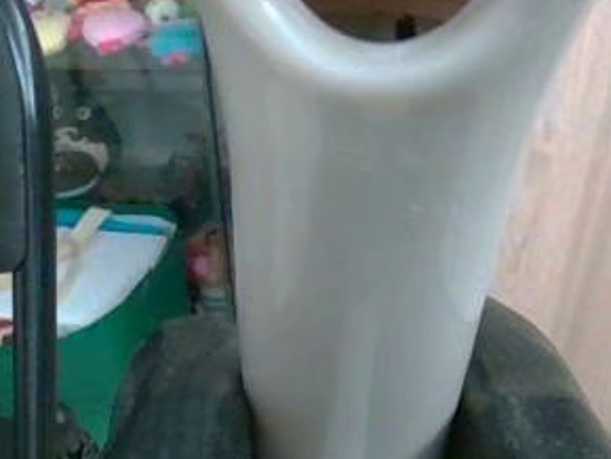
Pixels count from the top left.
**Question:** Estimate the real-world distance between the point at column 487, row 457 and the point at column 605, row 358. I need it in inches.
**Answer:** 29.6

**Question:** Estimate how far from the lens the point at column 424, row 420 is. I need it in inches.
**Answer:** 2.9

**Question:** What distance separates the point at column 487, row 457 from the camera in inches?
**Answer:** 2.9

